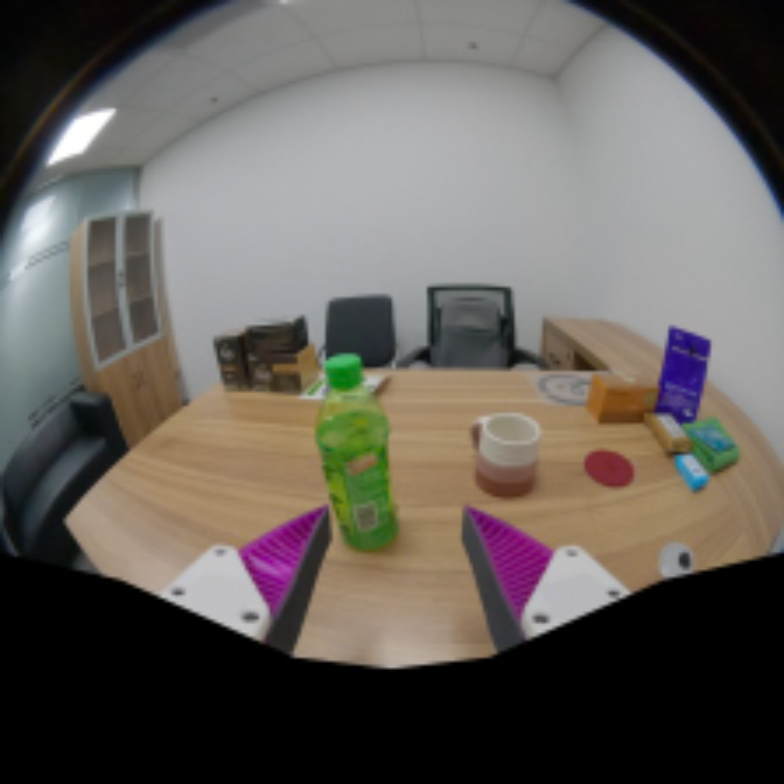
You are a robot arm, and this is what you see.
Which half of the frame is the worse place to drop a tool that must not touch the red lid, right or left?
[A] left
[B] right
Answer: B
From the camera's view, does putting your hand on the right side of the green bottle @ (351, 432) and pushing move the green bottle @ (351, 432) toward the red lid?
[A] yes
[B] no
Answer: B
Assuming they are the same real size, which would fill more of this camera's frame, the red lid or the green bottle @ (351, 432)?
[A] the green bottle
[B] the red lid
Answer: A
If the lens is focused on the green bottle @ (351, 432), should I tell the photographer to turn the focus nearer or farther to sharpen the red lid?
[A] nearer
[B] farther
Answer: B
